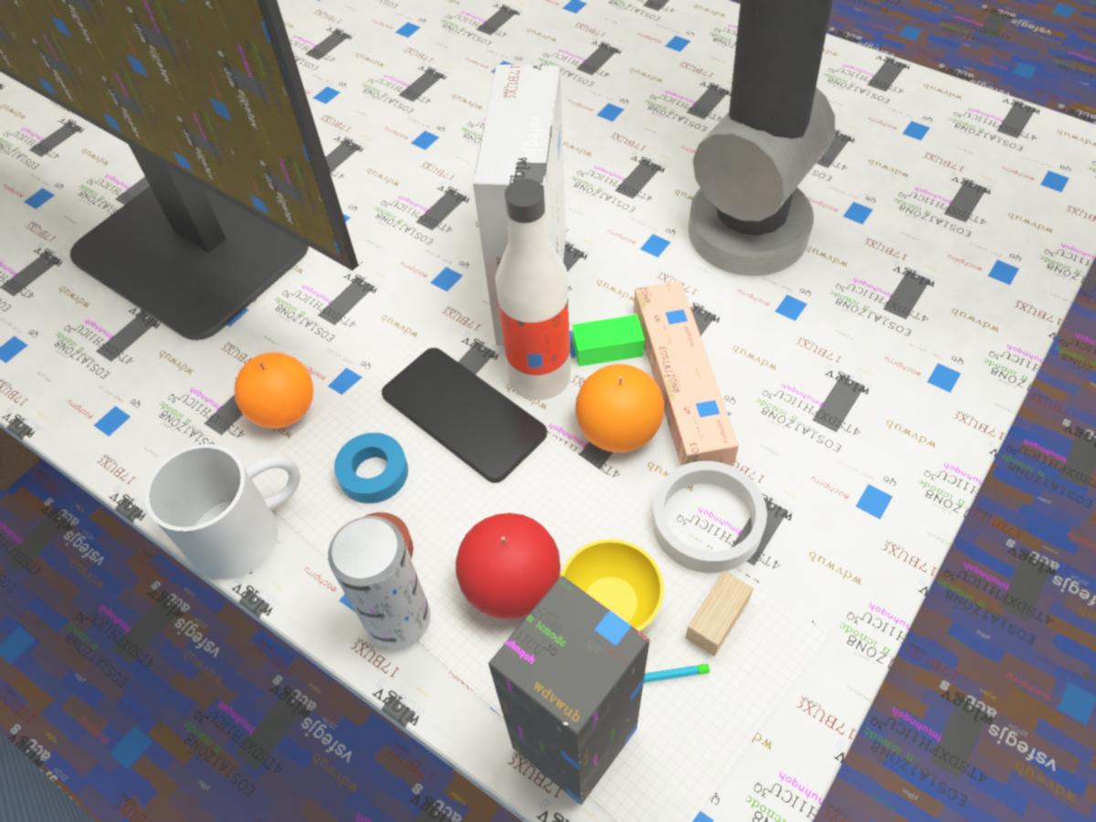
Work out how far the mug near column 206, row 495 is from the camera's viewpoint. Reply in plain English. Answer: The camera is 78.9 cm from the mug near column 206, row 495.
Give me the difference in range between the point at column 951, row 574 and the bottle near column 532, row 298, the first being farther. Reply in plain English. Answer: That's about 88.8 cm.
distance camera the point at column 288, row 13
Reply in plain English. Answer: Looks like 122.9 cm.
Between the mug near column 206, row 495 and the bottle near column 532, row 298, how far is it? Reply in plain English. Answer: It's about 32.8 cm.
From the camera, how far is the phone near column 465, row 414? Reply in plain English. Answer: Approximately 84.4 cm.
The point at column 1043, row 23 from the phone near column 465, row 414, distance? Reply in plain English. Answer: 243.2 cm or so.
Does the point at column 488, row 152 lie beyond 40 cm of the camera? Reply YES or NO. Answer: YES
